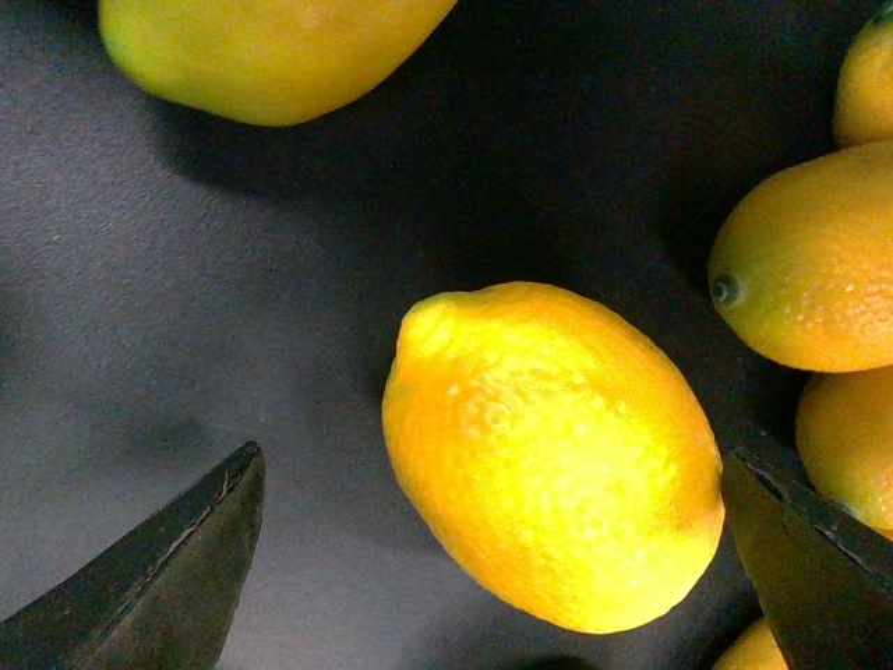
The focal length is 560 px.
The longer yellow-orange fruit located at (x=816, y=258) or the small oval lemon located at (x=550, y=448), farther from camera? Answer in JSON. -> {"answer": "longer yellow-orange fruit"}
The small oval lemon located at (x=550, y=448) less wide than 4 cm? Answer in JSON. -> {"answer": false}
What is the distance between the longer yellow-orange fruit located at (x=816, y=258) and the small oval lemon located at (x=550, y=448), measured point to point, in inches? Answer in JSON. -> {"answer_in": 3.6}
